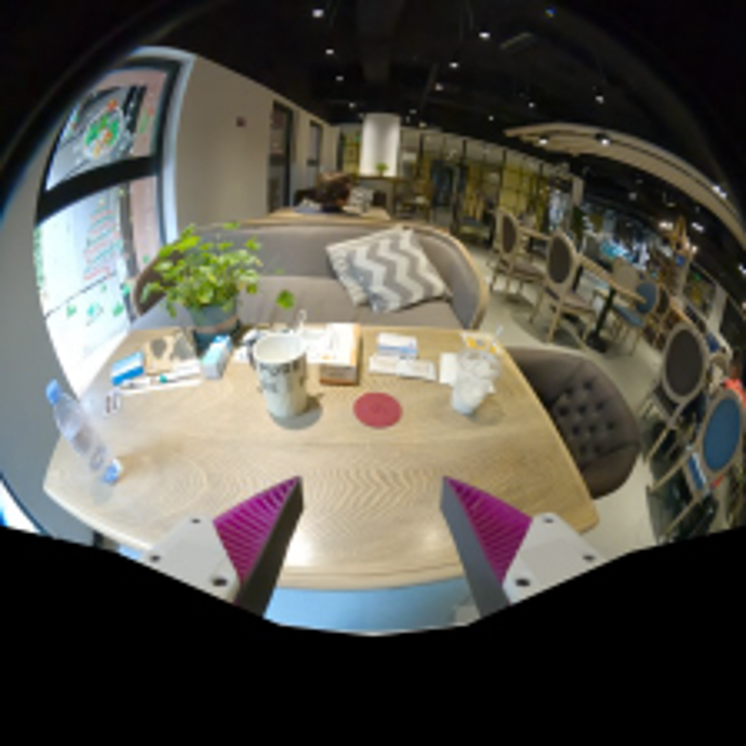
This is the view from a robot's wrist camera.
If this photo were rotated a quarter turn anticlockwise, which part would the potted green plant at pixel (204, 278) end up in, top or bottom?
Bottom.
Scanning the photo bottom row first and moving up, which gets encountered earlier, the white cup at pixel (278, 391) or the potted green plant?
The white cup.
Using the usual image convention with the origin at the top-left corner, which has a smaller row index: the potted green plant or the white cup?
The potted green plant.
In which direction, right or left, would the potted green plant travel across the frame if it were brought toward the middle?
Right.
